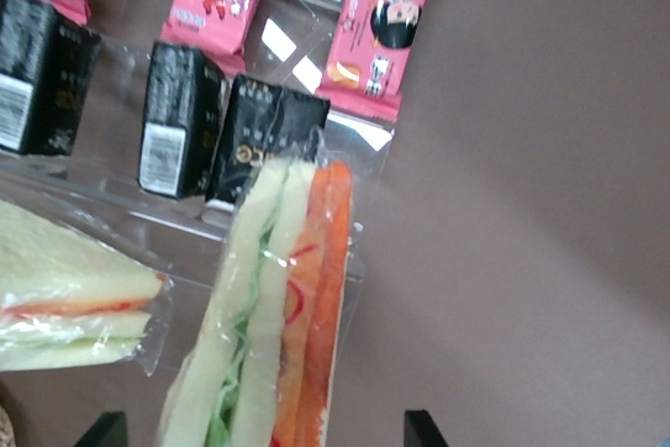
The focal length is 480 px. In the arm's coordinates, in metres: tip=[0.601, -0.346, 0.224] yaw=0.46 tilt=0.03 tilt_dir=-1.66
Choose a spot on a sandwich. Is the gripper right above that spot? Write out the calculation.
Sandwich: at (5, 289)
Going straight down, the gripper lands at: (270, 415)
Error right in the picture: about -0.103 m
Error up in the picture: about 0.036 m
Picture right, in the arm's axes = (cos(yaw), sin(yaw)) = (cos(0.46), sin(0.46)) = (0.896, 0.444)
Picture up, in the arm's axes = (-sin(yaw), cos(yaw)) = (-0.444, 0.896)
Move = error right * picture right + error up * picture up = -0.103 * (0.896, 0.444) + 0.036 * (-0.444, 0.896) = (-0.108, -0.013) m
New position = tip + move = (0.601, -0.346) + (-0.108, -0.013) = (0.493, -0.359) m
Length of the move = sqrt((-0.108)^2 + (-0.013)^2) = 0.109 m
Lined up (within 0.02 m)? 0.109 >= 0.02, so no
